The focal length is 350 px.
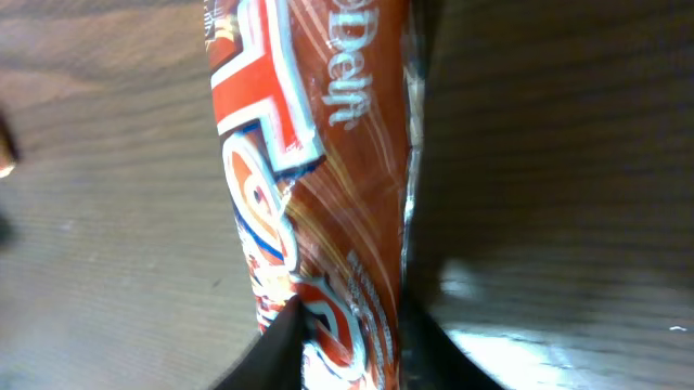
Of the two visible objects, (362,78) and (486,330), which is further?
(486,330)

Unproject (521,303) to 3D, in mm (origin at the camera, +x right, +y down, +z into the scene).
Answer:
(41, 26, 82)

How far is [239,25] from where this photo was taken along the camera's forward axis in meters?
0.067

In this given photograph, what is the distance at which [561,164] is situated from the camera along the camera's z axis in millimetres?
68

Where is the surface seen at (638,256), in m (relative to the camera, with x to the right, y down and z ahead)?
(0.058, 0.012, 0.068)

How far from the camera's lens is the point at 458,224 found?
81mm

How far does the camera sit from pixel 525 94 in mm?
67

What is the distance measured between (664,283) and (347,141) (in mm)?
68

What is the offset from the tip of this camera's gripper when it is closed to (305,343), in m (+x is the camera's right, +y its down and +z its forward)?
(-0.009, 0.000, -0.013)

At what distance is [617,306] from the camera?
0.239 feet

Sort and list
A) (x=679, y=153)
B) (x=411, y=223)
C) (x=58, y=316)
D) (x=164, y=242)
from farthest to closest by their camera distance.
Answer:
1. (x=58, y=316)
2. (x=164, y=242)
3. (x=411, y=223)
4. (x=679, y=153)

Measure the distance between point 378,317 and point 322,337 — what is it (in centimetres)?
1.4

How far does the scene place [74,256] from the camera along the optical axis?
164 millimetres

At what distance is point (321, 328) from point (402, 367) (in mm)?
22

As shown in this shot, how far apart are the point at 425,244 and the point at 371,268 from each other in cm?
1.7

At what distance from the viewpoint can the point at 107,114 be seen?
11.8 cm

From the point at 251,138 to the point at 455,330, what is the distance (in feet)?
0.231

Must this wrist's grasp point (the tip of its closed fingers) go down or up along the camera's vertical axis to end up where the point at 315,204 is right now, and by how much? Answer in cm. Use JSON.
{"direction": "up", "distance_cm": 3.3}

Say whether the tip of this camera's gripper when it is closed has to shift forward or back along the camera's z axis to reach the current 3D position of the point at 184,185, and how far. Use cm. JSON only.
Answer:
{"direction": "forward", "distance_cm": 2.0}

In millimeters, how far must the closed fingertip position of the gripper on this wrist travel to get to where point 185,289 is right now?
73

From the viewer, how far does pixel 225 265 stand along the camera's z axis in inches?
4.75

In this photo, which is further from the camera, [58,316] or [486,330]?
[58,316]

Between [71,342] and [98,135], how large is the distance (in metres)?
0.151

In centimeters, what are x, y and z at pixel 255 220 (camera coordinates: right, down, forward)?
(-2.0, 0.6, 8.0)

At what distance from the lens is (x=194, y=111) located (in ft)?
0.334

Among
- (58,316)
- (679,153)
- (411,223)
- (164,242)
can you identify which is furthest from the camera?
(58,316)
